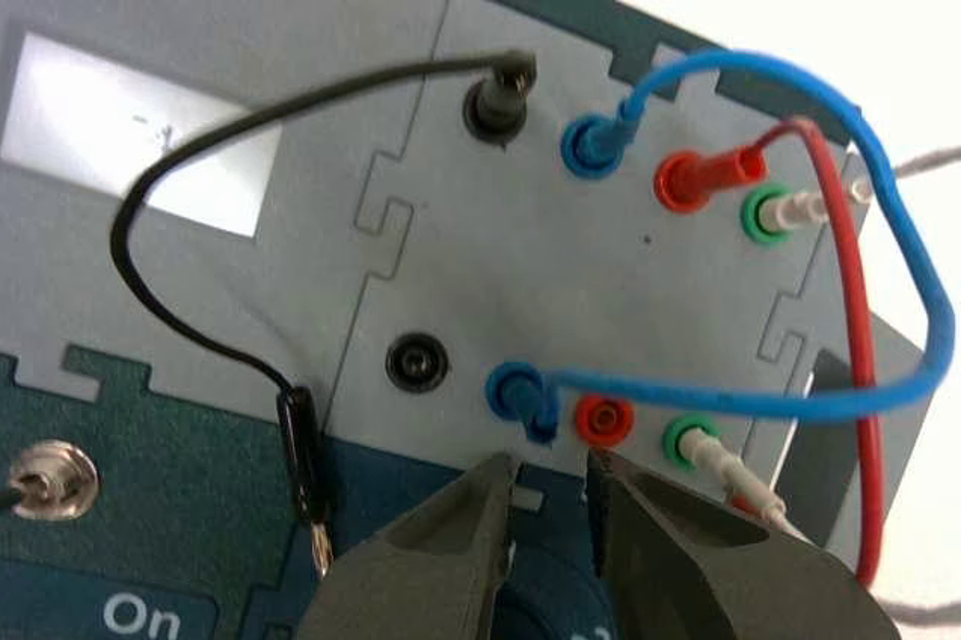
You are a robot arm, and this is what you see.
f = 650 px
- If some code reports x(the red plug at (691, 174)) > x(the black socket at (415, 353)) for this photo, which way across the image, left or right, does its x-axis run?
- Right
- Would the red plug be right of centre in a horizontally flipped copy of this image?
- No
